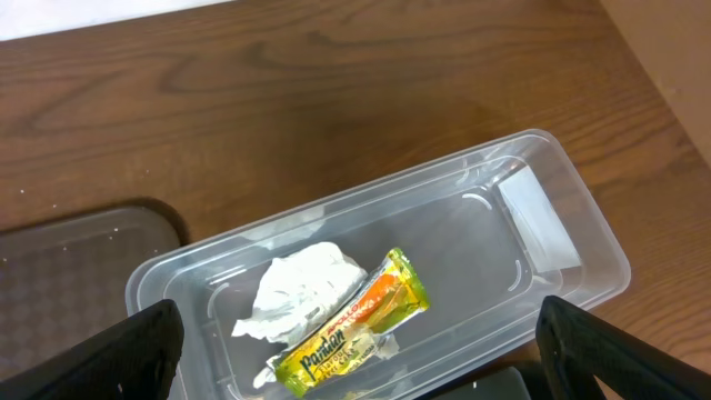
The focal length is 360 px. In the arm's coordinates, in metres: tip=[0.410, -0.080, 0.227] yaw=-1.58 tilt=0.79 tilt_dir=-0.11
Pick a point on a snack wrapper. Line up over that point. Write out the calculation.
Snack wrapper: pixel (389, 300)
Spot straight below the gripper: (327, 331)
Error right in the picture ~ 0.047 m
Error up in the picture ~ 0.022 m
Picture right, in the arm's axes = (cos(yaw), sin(yaw)) = (cos(-1.58), sin(-1.58)) = (-0.009, -1.000)
Picture up, in the arm's axes = (-sin(yaw), cos(yaw)) = (1.000, -0.009)
Move = error right * picture right + error up * picture up = 0.047 * (-0.009, -1.000) + 0.022 * (1.000, -0.009) = (0.022, -0.047) m
Goal = tip + move = (0.410, -0.080) + (0.022, -0.047) = (0.432, -0.127) m
Distance to move = sqrt(0.022**2 + (-0.047)**2) = 0.052 m
Lined up before moving (within 0.02 m)? 0.052 >= 0.02, so no
